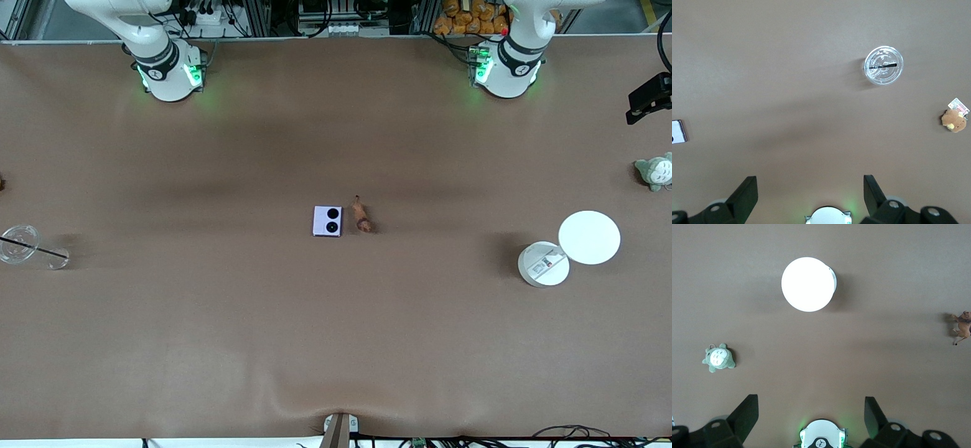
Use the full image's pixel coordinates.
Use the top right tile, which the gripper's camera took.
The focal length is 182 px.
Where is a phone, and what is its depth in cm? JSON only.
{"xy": [677, 131], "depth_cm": 64.7}
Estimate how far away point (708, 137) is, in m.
0.667
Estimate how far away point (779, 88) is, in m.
0.614
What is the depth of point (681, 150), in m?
0.684
